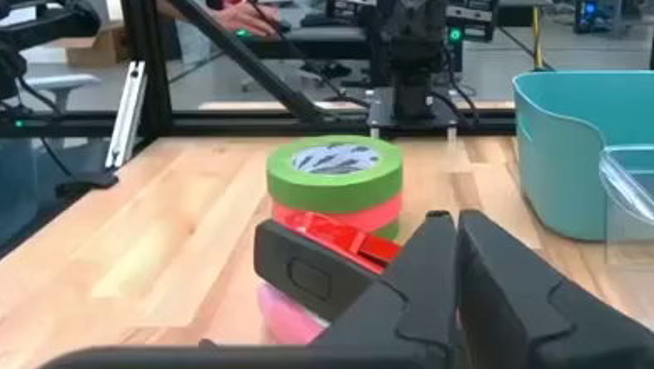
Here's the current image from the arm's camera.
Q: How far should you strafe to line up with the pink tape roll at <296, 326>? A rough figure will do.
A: 8 cm to the left
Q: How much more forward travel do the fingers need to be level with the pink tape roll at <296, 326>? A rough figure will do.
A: roughly 18 cm
